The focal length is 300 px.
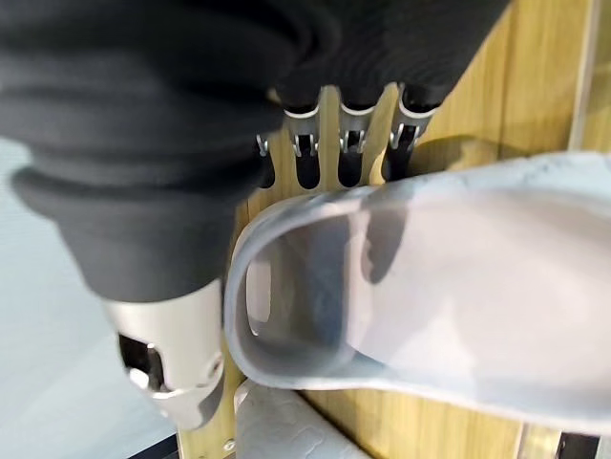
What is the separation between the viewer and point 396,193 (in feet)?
0.340

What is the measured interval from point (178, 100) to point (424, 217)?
0.090 meters

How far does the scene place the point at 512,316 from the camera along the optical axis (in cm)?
10.7

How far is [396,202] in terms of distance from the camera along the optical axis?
104mm

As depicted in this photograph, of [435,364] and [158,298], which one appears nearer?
[158,298]

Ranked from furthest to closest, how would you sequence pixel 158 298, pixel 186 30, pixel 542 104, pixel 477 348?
pixel 477 348 → pixel 542 104 → pixel 158 298 → pixel 186 30

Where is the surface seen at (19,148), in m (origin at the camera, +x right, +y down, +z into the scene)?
(-0.131, -0.046, 0.146)

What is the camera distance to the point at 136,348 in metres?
0.066

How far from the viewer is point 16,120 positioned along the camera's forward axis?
3.9 centimetres

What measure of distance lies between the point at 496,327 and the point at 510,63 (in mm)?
87

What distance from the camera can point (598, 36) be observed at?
0.072 m

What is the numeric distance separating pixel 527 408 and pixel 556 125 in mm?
91

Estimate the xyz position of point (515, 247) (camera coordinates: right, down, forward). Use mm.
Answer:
(73, 1, 98)

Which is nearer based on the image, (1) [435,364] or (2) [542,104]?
(2) [542,104]

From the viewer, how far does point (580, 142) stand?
0.080 meters

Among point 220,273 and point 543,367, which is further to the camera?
point 543,367

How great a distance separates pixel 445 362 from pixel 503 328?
1.00 inches

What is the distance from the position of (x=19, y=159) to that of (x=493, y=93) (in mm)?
203

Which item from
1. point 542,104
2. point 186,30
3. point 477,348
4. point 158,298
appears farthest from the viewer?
point 477,348

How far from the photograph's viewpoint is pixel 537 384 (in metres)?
0.104

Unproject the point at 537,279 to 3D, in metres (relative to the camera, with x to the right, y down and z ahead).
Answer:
(0.081, 0.012, 0.099)

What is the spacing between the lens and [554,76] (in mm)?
79

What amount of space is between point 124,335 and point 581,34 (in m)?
0.131
